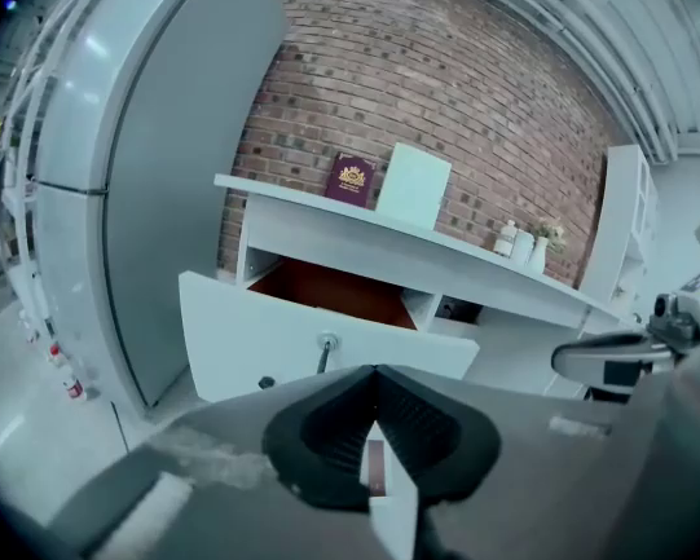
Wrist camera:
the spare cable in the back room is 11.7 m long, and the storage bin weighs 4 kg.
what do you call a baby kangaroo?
a joey
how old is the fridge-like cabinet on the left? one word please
unknown
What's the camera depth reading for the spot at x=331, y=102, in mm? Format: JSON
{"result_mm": 604}
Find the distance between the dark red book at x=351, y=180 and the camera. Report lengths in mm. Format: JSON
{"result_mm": 667}
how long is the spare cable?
11.7 m
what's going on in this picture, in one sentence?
a wrist or gripper camera looks at a white desk with a pulled-out drawer against a brick wall, with a few items standing on top.
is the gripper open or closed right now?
closed, or nearly so
